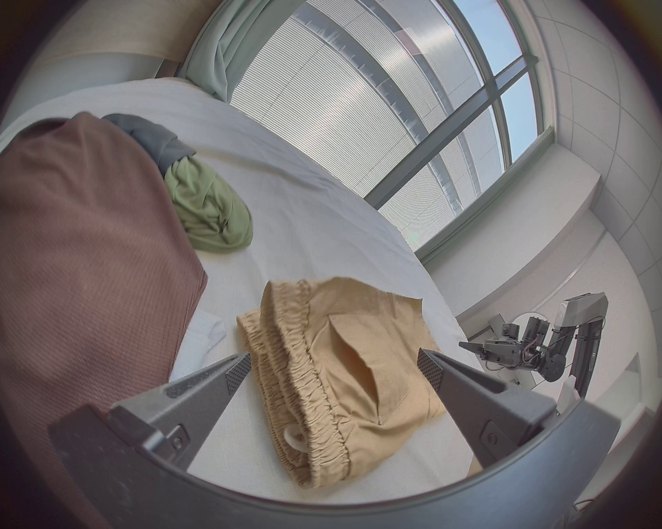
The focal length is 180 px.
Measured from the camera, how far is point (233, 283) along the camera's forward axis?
16.6cm

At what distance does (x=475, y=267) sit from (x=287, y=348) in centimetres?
222.5

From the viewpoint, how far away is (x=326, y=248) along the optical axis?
343 mm

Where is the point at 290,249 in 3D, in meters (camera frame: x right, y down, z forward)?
(-0.061, -0.024, 0.265)

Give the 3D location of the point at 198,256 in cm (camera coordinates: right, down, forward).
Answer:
(-13.2, -0.8, 15.3)

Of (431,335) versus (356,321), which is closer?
(356,321)

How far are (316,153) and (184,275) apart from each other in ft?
4.028

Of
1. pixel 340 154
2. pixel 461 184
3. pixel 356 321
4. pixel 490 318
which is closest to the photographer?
pixel 356 321

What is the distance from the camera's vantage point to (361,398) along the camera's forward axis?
0.126m

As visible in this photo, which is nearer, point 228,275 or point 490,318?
point 228,275

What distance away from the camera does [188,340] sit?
9.6cm

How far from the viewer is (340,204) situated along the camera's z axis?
2.176 feet

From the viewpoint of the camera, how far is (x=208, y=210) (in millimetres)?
155

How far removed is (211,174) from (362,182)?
1.373 meters

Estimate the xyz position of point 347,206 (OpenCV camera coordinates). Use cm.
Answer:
(6.8, -24.3, 72.1)

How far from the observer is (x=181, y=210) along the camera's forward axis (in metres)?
0.136

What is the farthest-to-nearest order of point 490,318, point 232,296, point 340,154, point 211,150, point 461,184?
point 490,318 → point 461,184 → point 340,154 → point 211,150 → point 232,296

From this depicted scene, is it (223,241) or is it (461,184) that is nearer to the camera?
(223,241)

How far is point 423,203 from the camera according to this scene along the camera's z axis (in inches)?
60.53

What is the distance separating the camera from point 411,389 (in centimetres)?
20.0

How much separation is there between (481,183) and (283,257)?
2.280 meters

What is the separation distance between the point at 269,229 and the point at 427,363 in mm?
253

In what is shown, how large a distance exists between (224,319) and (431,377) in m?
0.158
